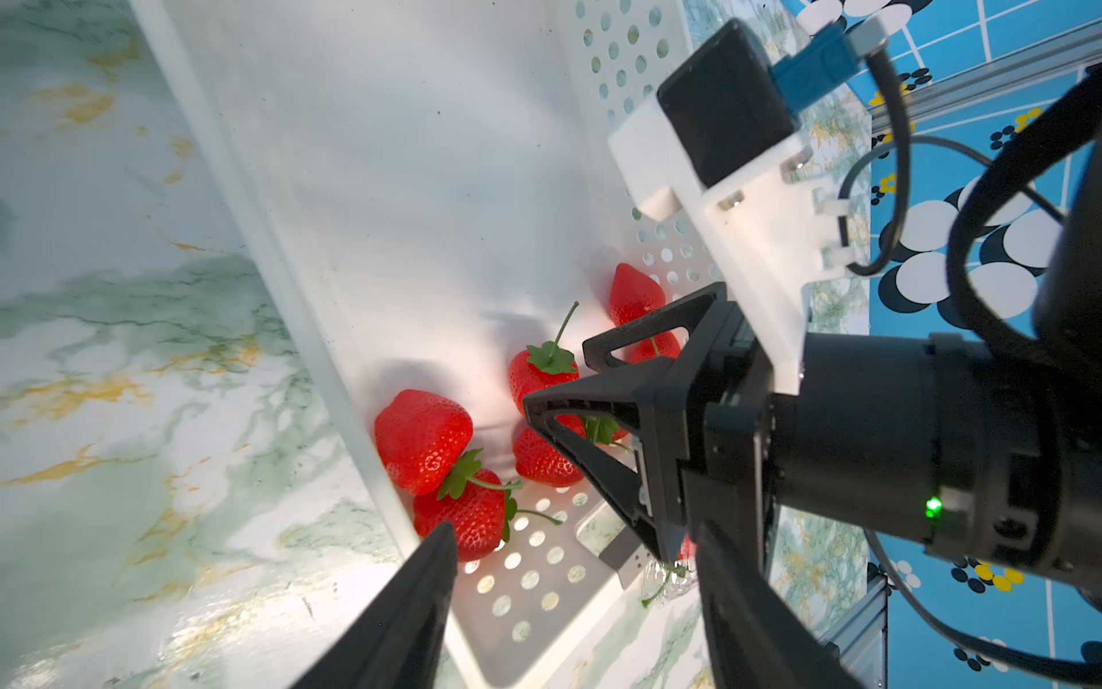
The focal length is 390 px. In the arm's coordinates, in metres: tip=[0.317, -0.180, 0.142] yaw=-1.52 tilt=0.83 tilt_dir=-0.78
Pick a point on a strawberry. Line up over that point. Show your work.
Strawberry: at (422, 429)
Going straight down, the gripper lands at: (428, 453)
Gap right in the image ≈ -0.001 m
Gap up in the image ≈ 0.009 m
Image right, in the arm's axes = (cos(yaw), sin(yaw)) = (cos(-1.52), sin(-1.52)) = (0.051, -0.999)
Image up, in the arm's axes = (-sin(yaw), cos(yaw)) = (0.999, 0.051)
Move = gap right × image right + gap up × image up = -0.001 × (0.051, -0.999) + 0.009 × (0.999, 0.051) = (0.009, 0.001) m
Goal = tip + move = (0.317, -0.180) + (0.009, 0.001) = (0.326, -0.179) m
Length of the move = √(0.009² + 0.001²) = 0.009 m
Lined up to begin with (within 0.02 m)? 0.009 < 0.02, so yes
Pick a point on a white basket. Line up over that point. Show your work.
White basket: at (403, 130)
Going straight down, the gripper lands at: (428, 453)
Gap right in the image ≈ -0.007 m
Gap up in the image ≈ 0.149 m
Image right, in the arm's axes = (cos(yaw), sin(yaw)) = (cos(-1.52), sin(-1.52)) = (0.051, -0.999)
Image up, in the arm's axes = (-sin(yaw), cos(yaw)) = (0.999, 0.051)
Move = gap right × image right + gap up × image up = -0.007 × (0.051, -0.999) + 0.149 × (0.999, 0.051) = (0.148, 0.015) m
Goal = tip + move = (0.317, -0.180) + (0.148, 0.015) = (0.465, -0.165) m
Length of the move = √(0.148² + 0.015²) = 0.149 m
Lined up to begin with (within 0.02 m)? 0.149 ≥ 0.02, so no
